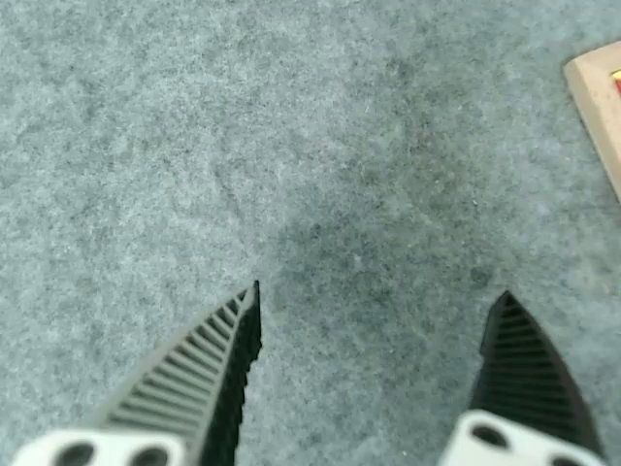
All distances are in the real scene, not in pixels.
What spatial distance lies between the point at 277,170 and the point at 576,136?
0.105 m

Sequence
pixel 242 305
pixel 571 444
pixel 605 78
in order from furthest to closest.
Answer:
pixel 605 78
pixel 242 305
pixel 571 444

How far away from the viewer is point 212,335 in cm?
10.0

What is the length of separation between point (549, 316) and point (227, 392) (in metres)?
0.114

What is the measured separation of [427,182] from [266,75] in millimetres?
71

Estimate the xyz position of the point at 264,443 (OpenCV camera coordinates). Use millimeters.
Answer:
(-12, 73, 150)

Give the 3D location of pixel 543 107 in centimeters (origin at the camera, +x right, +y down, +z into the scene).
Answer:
(8.5, -4.2, 15.4)

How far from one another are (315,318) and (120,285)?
0.071m

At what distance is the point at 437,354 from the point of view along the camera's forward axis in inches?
5.87

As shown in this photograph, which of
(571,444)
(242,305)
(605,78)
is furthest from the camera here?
(605,78)

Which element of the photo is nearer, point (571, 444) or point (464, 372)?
point (571, 444)

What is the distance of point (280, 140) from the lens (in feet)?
0.529

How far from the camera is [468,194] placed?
0.504 feet

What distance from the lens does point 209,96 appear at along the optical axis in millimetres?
166

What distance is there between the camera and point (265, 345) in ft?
0.504

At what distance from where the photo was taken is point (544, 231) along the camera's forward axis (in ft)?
0.494

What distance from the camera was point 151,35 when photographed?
0.559ft

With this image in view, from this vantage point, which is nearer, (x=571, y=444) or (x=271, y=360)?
(x=571, y=444)

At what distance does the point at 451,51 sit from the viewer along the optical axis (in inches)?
6.26

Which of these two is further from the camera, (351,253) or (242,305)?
(351,253)

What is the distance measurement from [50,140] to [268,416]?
0.426 ft

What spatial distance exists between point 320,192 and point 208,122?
0.050m

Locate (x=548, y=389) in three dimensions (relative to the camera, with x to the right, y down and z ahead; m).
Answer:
(0.044, 0.029, 0.078)
